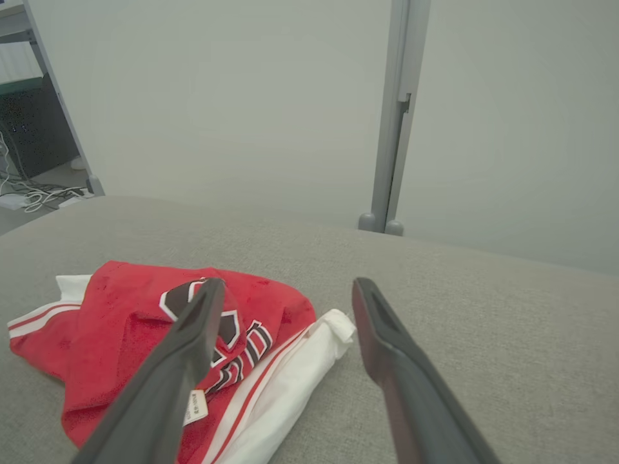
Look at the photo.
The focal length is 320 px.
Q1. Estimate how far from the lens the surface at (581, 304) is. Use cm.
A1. 33.1 cm.

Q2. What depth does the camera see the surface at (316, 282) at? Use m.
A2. 0.346 m.

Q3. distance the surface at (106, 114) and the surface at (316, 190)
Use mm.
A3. 692 mm.

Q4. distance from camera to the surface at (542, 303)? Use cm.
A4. 33.1 cm.

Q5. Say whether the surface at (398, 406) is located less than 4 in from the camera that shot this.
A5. Yes.

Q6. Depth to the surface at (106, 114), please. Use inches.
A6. 36.9 in.

